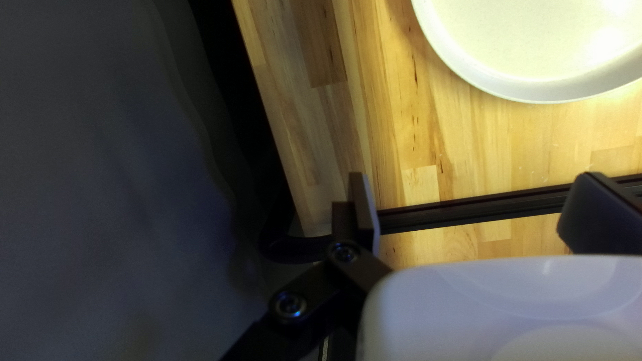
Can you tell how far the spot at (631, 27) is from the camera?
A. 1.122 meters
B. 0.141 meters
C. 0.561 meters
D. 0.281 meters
D
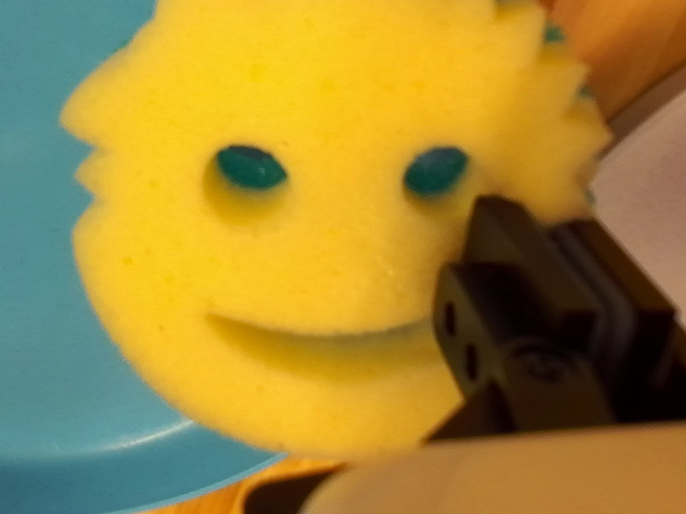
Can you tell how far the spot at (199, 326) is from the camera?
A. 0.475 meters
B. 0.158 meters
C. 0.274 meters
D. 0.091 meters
B
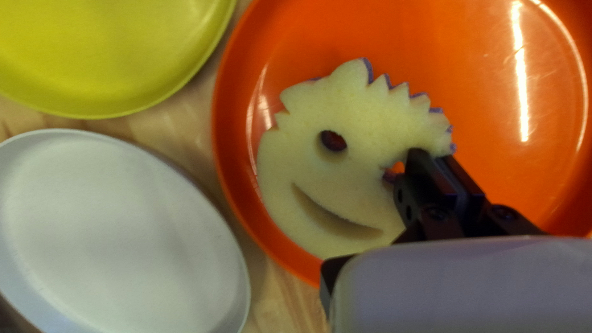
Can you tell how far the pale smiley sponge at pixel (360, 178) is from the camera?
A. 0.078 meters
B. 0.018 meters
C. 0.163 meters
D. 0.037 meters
C
